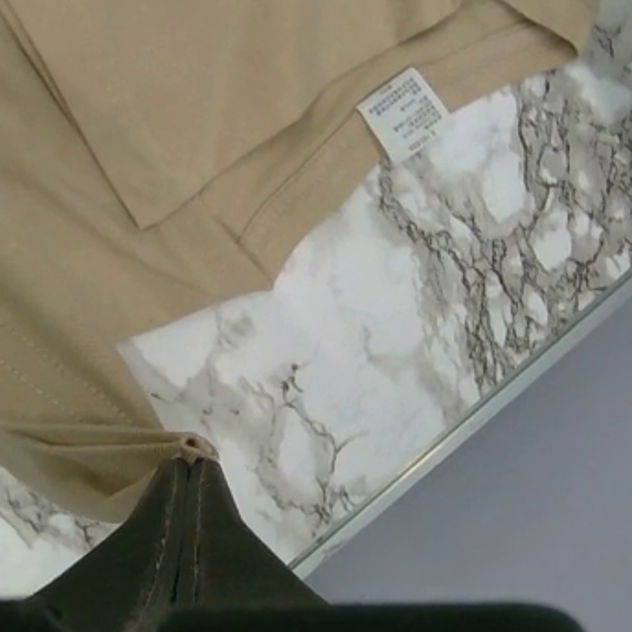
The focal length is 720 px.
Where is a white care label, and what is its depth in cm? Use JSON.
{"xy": [406, 112], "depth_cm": 30.1}
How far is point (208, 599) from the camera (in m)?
0.08
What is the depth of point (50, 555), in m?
0.35
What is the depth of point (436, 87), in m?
0.31
